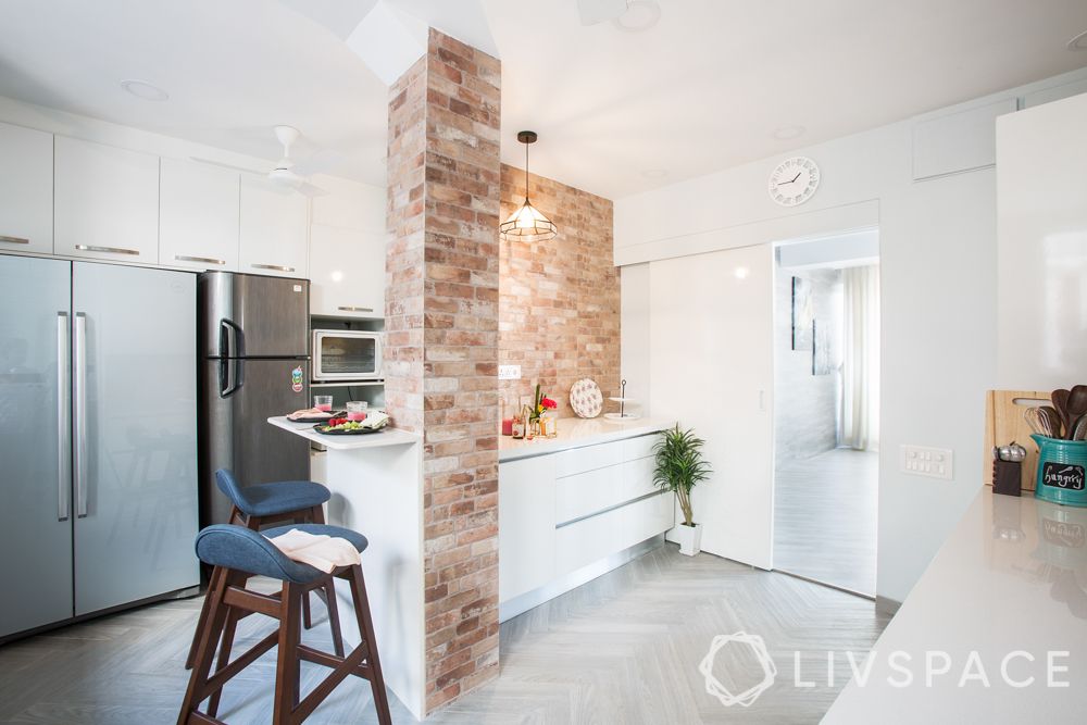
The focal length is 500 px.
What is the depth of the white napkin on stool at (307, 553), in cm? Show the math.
Opposite edges: (264, 536), (360, 554)
Actual span across the line of sight: about 33.2 cm
Apparent span = sqrt((360 - 264)^2 + (554 - 536)^2) = 98 px
Depth = focal length * actual span / apparent span = 500 * 33.2 / 98 = 169.4 cm
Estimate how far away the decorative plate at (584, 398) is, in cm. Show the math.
Opposite edges: (586, 377), (586, 419)
Actual span across the line of sight: about 31.7 cm
Apparent span = 419 - 377 = 42 px
Depth = focal length * actual span / apparent span = 500 * 31.7 / 42 = 377.4 cm
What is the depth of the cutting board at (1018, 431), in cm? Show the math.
Opposite edges: (1029, 390), (1024, 491)
Actual span across the line of sight: about 35.7 cm
Apparent span = sqrt((1029 - 1024)^2 + (491 - 390)^2) = 101 px
Depth = focal length * actual span / apparent span = 500 * 35.7 / 101 = 176.7 cm
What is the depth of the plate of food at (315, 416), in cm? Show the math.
Opposite edges: (286, 415), (340, 415)
Actual span across the line of sight: about 25.1 cm
Apparent span = 340 - 286 = 54 px
Depth = focal length * actual span / apparent span = 500 * 25.1 / 54 = 232.4 cm
